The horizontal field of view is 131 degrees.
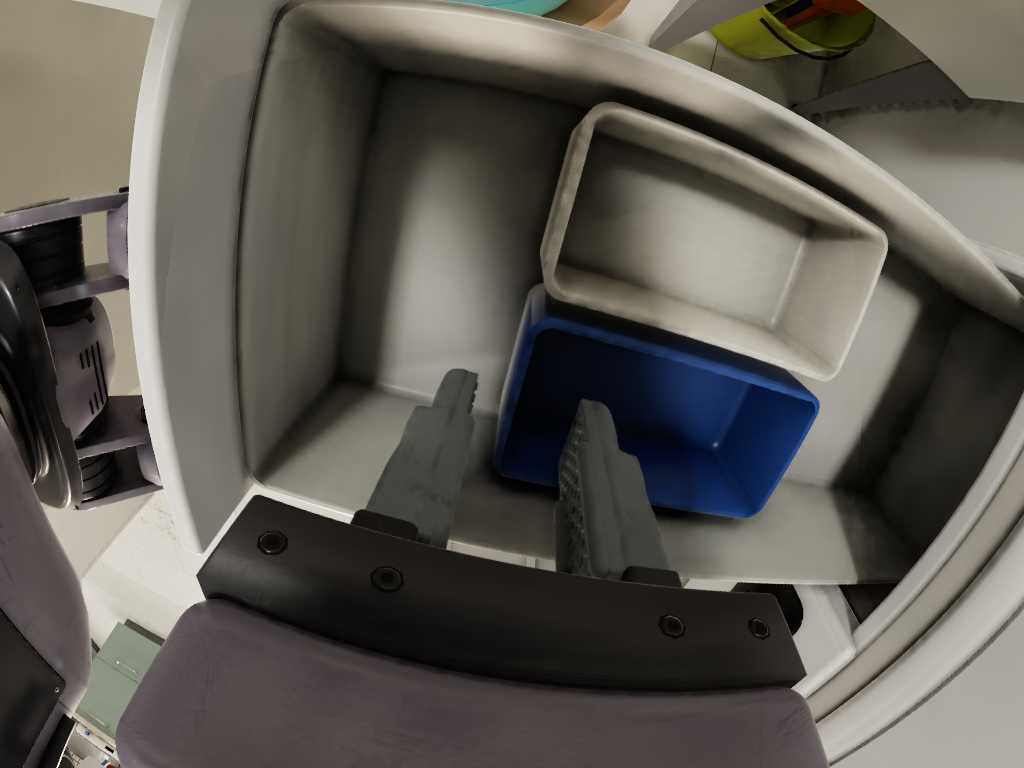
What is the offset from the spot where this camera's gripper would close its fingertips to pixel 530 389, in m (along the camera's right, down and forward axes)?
(0.006, -0.010, 0.070)

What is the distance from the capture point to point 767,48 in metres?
0.566

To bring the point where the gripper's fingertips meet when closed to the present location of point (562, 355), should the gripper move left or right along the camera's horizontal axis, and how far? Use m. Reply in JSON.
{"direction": "right", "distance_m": 0.021}

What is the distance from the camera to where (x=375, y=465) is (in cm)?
17.5

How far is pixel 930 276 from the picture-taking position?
7.08 inches

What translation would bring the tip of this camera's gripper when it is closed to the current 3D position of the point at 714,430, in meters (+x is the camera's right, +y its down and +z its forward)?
(0.110, 0.013, 0.077)

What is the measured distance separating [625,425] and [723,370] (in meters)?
0.083

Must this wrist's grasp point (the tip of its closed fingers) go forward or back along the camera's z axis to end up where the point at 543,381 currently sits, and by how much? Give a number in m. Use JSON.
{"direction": "forward", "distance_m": 0.068}

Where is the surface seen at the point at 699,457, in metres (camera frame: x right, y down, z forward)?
(0.101, 0.040, 0.223)

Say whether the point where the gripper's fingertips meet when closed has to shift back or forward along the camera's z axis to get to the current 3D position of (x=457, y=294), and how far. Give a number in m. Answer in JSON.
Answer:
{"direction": "forward", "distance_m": 0.053}

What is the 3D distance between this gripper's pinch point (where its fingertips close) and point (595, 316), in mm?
50

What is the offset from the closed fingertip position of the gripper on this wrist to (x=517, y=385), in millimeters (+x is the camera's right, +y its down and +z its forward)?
(-1, -12, 6)

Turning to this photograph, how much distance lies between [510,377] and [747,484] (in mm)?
129

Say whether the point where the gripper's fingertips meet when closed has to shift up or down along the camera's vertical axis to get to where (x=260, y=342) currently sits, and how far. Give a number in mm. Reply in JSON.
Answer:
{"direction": "up", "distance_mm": 26}

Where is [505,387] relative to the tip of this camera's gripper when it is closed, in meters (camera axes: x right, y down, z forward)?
(-0.006, -0.011, 0.051)

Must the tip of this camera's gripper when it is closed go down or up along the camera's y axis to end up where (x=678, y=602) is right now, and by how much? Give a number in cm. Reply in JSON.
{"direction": "down", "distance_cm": 2.3}

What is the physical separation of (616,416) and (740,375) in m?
0.084

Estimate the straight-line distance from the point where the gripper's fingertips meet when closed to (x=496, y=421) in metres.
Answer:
0.077

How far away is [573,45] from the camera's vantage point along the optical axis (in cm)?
8.9

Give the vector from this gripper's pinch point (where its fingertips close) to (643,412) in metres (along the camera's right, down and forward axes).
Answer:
(0.066, 0.002, 0.073)
